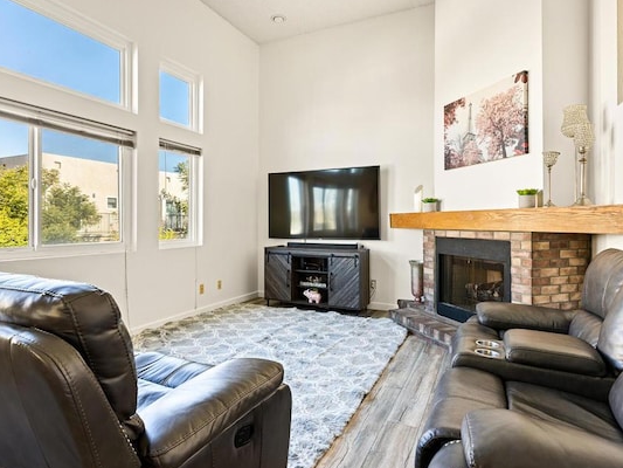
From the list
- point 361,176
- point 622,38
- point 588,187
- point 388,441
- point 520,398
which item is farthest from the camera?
point 361,176

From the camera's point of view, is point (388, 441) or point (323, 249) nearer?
point (388, 441)

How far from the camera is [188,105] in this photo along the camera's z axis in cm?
441

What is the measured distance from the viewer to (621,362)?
1.49 metres

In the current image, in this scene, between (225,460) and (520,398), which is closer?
(225,460)

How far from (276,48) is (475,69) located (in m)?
2.92

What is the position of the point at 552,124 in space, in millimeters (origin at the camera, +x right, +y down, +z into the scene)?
(1832, -834, 2906)

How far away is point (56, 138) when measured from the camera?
308 cm

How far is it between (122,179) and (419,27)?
375cm

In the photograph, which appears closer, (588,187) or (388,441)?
(388,441)

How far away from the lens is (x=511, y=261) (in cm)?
303

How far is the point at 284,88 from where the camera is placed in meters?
5.30

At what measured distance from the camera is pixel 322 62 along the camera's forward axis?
5.05 meters

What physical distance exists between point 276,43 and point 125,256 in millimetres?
3640

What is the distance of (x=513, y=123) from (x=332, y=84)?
8.39 ft

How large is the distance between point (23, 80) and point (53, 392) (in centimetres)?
293

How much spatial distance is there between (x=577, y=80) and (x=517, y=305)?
6.21 ft

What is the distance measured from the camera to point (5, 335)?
81cm

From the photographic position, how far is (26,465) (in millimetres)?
925

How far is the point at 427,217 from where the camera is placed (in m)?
3.76

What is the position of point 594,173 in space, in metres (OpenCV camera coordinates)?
(2.04, -0.44, 2.76)

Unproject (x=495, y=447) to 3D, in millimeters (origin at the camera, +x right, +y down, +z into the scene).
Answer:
(391, 455, 823)

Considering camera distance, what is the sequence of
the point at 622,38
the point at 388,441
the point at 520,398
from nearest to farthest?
the point at 520,398
the point at 388,441
the point at 622,38
